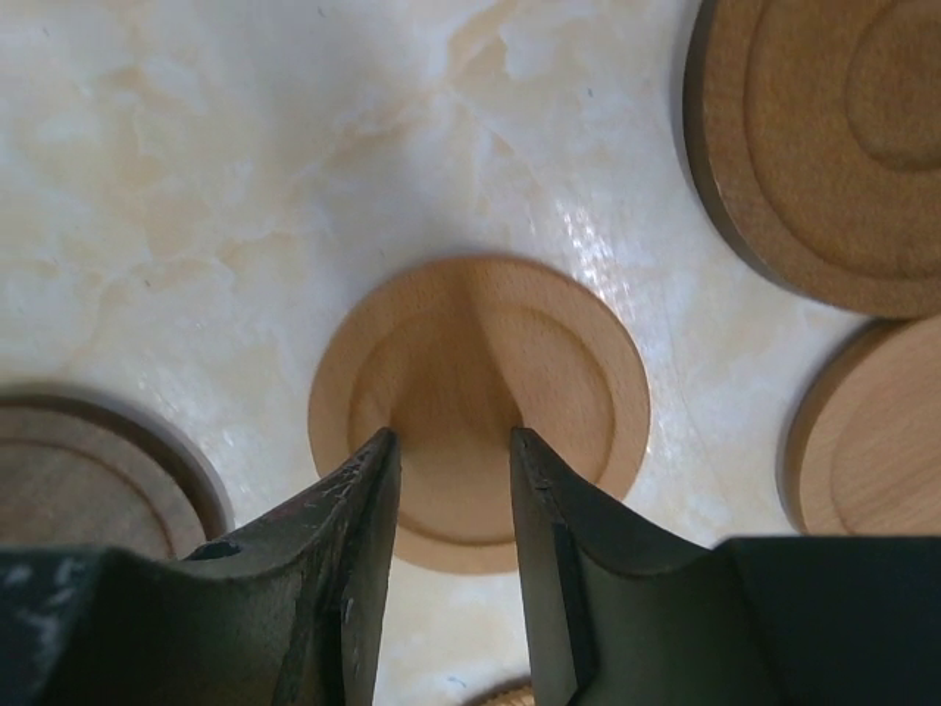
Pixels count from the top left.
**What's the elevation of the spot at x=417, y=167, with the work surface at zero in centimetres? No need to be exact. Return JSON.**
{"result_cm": 0}

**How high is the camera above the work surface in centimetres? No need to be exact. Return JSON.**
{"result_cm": 15}

